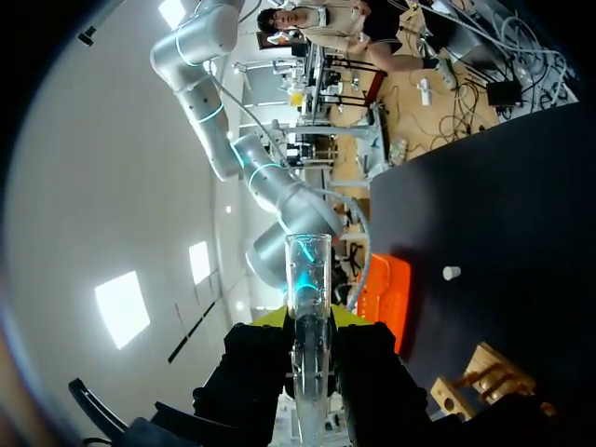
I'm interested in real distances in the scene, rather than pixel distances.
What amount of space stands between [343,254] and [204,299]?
2.77 metres

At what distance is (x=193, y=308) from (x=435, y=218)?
3.12 m

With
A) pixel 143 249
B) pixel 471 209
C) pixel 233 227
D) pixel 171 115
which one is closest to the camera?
pixel 471 209

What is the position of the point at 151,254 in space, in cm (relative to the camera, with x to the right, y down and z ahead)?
(-173.7, 24.0, 167.7)

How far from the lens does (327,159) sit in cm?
453.4

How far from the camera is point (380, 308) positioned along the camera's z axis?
0.39 meters

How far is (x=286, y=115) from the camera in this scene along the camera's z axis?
4.93 meters

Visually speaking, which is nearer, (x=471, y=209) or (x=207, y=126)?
(x=471, y=209)

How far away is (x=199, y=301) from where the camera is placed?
270.1 centimetres

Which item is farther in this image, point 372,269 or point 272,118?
point 272,118

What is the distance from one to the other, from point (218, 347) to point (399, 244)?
3.82 meters

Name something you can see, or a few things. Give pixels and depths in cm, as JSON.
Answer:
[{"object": "test tube", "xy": [304, 308], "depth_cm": 11.2}]

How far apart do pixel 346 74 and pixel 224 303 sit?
5.07 m

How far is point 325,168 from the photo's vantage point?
483.3cm

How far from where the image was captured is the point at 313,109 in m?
2.12

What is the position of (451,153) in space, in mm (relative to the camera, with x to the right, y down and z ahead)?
(240, -134, 248)

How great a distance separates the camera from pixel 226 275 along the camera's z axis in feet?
12.60

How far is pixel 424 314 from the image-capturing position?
13.53 inches
